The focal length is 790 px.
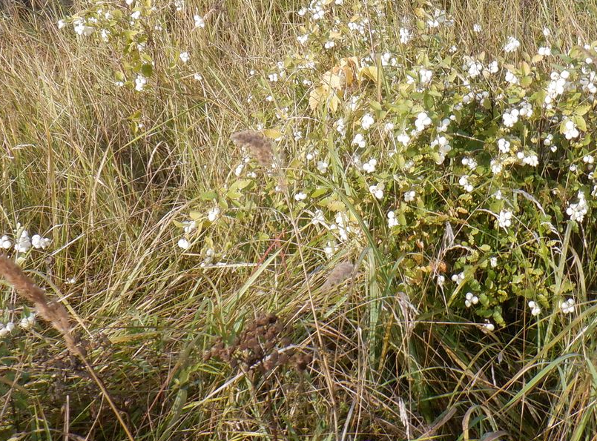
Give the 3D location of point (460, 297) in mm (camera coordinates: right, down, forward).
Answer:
(435, 206, 2115)

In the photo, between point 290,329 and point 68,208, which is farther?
point 68,208

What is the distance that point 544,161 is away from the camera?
87.4 inches

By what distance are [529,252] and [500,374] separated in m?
0.33

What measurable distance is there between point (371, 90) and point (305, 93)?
0.26 m

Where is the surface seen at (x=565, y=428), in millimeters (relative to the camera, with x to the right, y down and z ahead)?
(602, 468, 1790)

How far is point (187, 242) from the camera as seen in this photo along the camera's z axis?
7.15ft

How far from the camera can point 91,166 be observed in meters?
2.43

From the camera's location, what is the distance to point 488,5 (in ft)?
12.0

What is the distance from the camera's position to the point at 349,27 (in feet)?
8.55

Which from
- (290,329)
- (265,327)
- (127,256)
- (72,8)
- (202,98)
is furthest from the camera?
(72,8)

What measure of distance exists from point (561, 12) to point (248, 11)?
4.47 ft

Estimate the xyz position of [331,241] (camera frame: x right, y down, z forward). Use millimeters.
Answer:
(87, 55, 2106)

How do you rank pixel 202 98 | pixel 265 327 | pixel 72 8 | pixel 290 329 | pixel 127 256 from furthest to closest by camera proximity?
pixel 72 8 > pixel 202 98 > pixel 127 256 > pixel 290 329 > pixel 265 327

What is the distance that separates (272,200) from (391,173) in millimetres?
376

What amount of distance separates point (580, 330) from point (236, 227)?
966mm

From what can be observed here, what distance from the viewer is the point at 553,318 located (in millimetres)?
1972

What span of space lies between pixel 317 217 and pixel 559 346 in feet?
2.28

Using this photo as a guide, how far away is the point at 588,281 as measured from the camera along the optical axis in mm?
2115

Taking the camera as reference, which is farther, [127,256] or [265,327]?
[127,256]

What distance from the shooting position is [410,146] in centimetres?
207

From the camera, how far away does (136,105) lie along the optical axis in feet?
9.55

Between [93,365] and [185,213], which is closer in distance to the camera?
[93,365]
